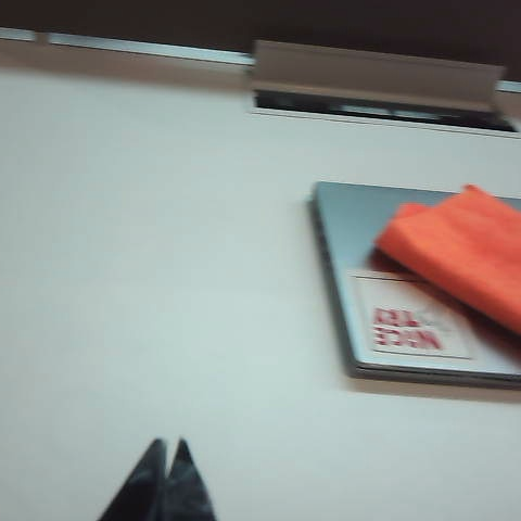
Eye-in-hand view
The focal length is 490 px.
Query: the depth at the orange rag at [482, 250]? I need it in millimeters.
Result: About 431 millimeters.
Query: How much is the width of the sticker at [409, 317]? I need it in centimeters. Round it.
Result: Roughly 8 centimeters.
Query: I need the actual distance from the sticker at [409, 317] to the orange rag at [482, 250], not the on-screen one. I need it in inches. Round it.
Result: Just about 4 inches.
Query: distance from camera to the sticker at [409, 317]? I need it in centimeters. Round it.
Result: Somewhere near 39 centimeters.
